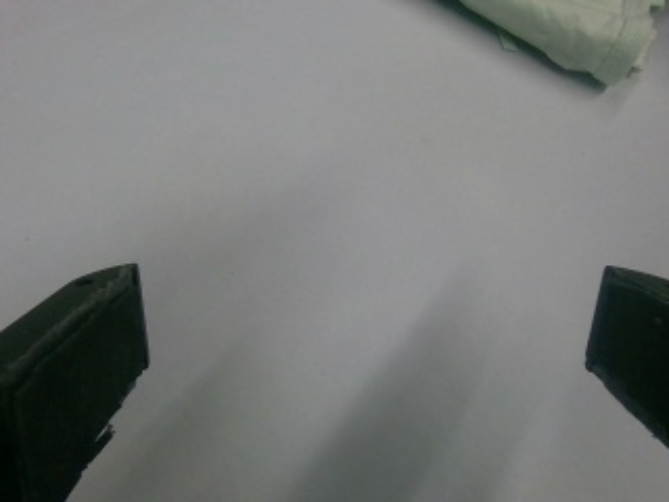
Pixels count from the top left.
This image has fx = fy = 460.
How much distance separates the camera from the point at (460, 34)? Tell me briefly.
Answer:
About 8.7 in from the camera.
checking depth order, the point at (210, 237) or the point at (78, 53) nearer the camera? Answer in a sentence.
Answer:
Pretty sure it's the point at (210, 237).
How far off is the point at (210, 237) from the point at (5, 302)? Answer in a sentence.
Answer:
I get 2.2 in.
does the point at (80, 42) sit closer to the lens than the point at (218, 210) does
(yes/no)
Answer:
No.
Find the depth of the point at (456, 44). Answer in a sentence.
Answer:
The depth is 8.4 in.
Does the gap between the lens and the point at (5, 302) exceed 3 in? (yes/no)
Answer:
Yes.
